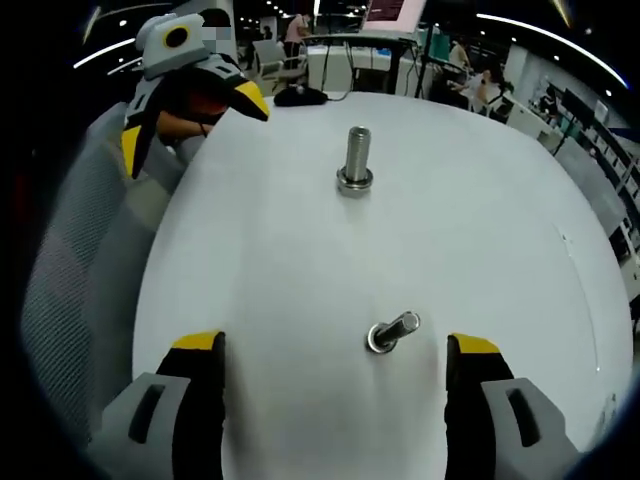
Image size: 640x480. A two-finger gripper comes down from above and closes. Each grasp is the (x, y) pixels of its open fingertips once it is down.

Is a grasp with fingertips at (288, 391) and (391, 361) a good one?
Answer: No

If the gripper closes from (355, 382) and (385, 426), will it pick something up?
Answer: No

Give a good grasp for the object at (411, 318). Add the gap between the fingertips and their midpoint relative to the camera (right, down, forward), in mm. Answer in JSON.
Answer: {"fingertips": [[374, 311], [405, 357]], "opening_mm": 32, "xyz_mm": [35, 49, 106]}

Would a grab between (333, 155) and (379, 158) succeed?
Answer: Yes

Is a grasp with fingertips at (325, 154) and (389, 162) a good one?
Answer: Yes

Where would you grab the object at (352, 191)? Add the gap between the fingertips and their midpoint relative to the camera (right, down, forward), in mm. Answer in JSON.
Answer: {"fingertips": [[331, 155], [383, 167]], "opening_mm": 50, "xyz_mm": [28, -77, 181]}

